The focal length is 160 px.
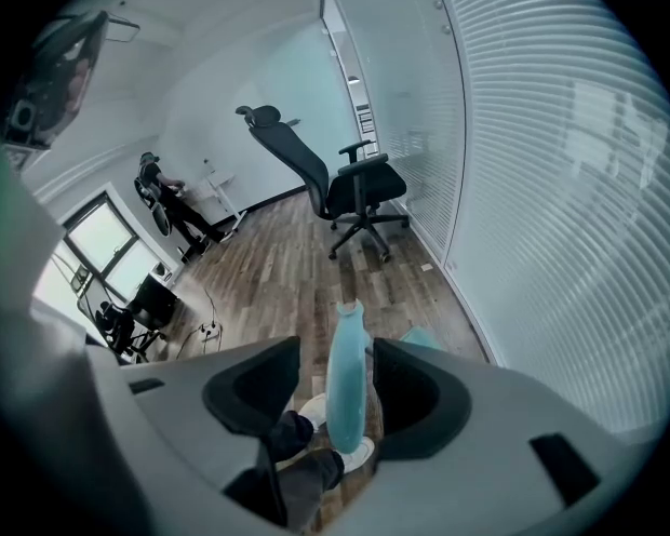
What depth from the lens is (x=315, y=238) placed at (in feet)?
5.04

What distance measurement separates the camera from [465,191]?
1.657 feet

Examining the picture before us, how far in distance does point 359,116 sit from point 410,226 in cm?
193.4

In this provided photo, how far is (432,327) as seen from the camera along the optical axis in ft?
2.34

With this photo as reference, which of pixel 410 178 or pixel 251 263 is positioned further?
pixel 251 263

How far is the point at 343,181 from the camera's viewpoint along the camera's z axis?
107.8cm

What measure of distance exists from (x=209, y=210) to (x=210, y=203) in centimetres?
15.4

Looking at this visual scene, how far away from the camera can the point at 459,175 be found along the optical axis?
0.49 meters

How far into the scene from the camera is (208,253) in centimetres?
216.9

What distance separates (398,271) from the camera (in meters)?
1.00

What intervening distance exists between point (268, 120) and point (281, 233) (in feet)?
3.97

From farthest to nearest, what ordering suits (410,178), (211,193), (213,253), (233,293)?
(213,253) > (211,193) > (233,293) > (410,178)

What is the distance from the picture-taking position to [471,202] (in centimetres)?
49.3

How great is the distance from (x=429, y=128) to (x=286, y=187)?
237.9 centimetres

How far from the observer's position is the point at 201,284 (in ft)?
5.37

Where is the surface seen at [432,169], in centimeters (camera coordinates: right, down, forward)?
(50.7, -50.8, 67.6)

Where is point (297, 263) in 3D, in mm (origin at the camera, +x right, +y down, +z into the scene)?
(-320, -41, 1370)

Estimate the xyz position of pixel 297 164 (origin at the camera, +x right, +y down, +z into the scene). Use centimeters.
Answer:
(-19.8, -54.1, 74.9)

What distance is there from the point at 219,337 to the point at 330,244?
1.18 m

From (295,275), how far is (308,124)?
2.10 m

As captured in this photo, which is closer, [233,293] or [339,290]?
[339,290]

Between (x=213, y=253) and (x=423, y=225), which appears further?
(x=213, y=253)

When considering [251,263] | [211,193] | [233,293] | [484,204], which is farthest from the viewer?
[211,193]
